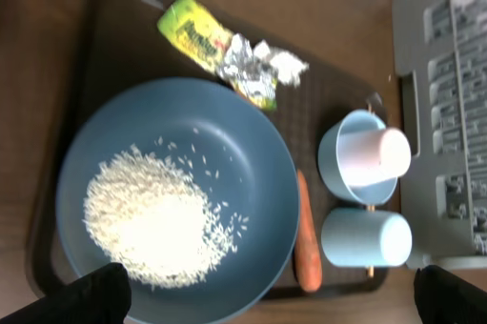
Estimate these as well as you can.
Which half of the photo would you search to find the part of the dark-blue bowl near (169, 106), left or right?
(A) left
(B) right
A
To fix the centring error on the brown serving tray near (127, 56), should the camera be rotated right or left?
(A) left
(B) right
A
